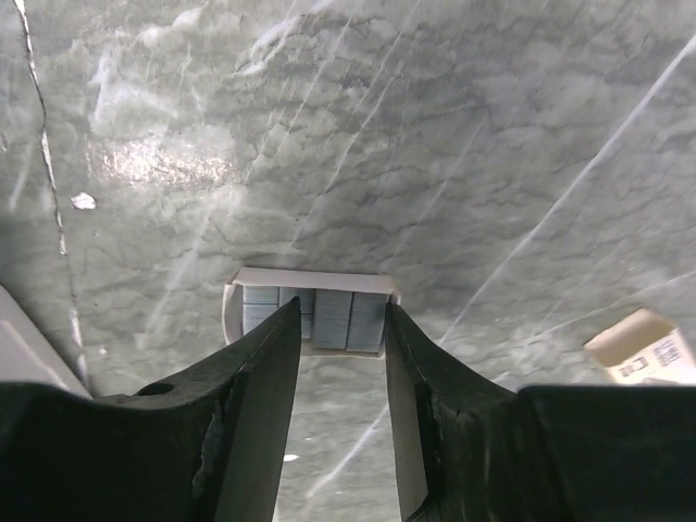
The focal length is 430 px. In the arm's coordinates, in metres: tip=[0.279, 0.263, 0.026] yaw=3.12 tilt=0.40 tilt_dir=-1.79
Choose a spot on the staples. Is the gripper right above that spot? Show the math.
Staples: at (326, 318)
Where the gripper would land: (339, 298)
Gap right in the picture ≈ -0.005 m
Gap up in the picture ≈ -0.008 m
Picture right, in the arm's axes = (cos(yaw), sin(yaw)) = (cos(3.12), sin(3.12)) = (-1.000, 0.022)
Picture up, in the arm's axes = (-sin(yaw), cos(yaw)) = (-0.022, -1.000)
Move = gap right × picture right + gap up × picture up = -0.005 × (-1.000, 0.022) + (-0.008) × (-0.022, -1.000) = (0.005, 0.008) m
New position = tip + move = (0.279, 0.263) + (0.005, 0.008) = (0.284, 0.271) m
Distance to move = √(0.005² + 0.008²) = 0.009 m
Lined up (within 0.02 m)? 0.009 < 0.02, so yes
